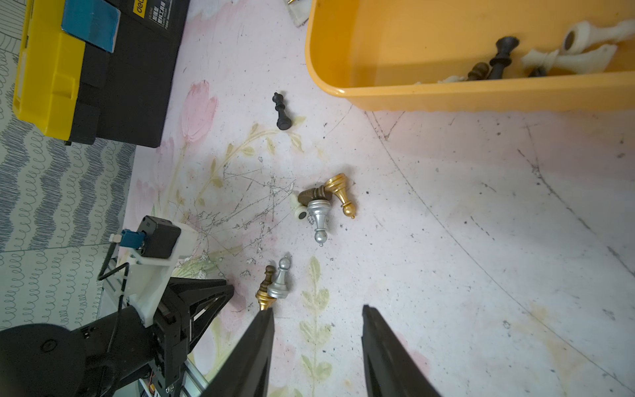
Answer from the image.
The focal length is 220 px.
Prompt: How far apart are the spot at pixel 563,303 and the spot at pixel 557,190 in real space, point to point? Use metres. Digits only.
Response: 0.068

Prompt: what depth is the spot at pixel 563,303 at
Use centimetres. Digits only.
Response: 14.3

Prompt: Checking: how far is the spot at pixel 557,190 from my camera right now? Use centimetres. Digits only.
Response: 14.8

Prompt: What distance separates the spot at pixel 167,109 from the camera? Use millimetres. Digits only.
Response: 461

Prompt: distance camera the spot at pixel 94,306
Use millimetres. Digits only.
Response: 576

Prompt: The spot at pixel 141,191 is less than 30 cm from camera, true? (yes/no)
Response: No.

